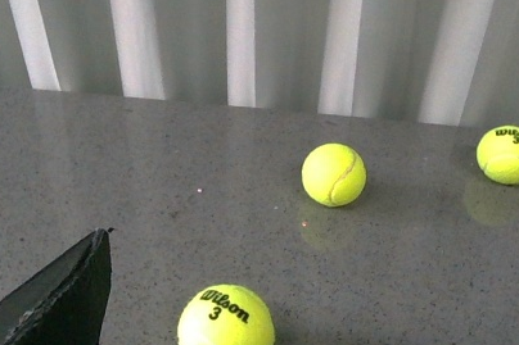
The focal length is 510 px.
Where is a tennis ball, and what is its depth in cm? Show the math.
Position in the image: (225, 323)
Edges: (177, 334), (274, 334)
Size in the image = 274 − 177 = 97 px
Physical size ≈ 6.6 cm
Distance = focal length × physical size ÷ size in the image = 510 × 6.6 ÷ 97 = 34.7 cm
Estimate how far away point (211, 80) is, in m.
0.750
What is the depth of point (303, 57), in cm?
71.2
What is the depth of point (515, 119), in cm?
73.2
